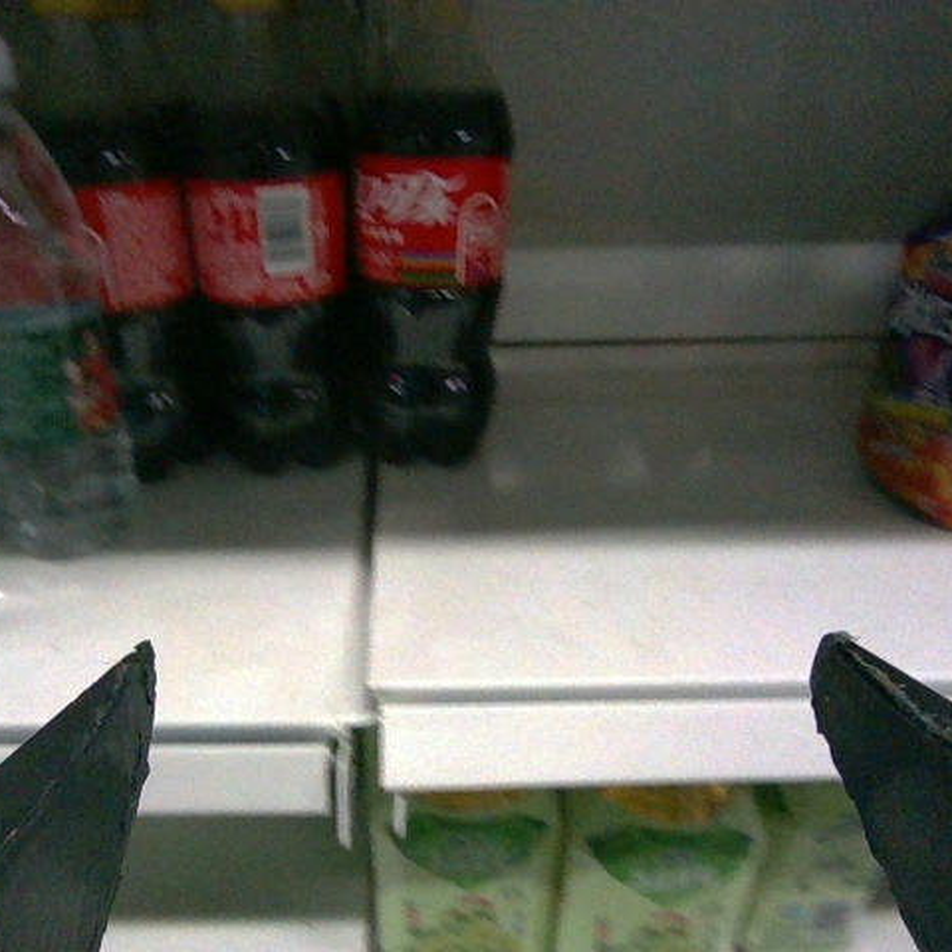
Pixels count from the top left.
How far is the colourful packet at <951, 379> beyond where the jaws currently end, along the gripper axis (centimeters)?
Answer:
26.0 cm
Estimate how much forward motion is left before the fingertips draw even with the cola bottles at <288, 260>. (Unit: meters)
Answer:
0.315 m
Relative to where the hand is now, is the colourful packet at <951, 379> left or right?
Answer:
right
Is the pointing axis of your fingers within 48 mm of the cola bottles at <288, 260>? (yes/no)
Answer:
no
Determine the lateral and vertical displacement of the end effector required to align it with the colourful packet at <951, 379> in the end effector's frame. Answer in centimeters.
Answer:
right: 23.6 cm and down: 6.3 cm
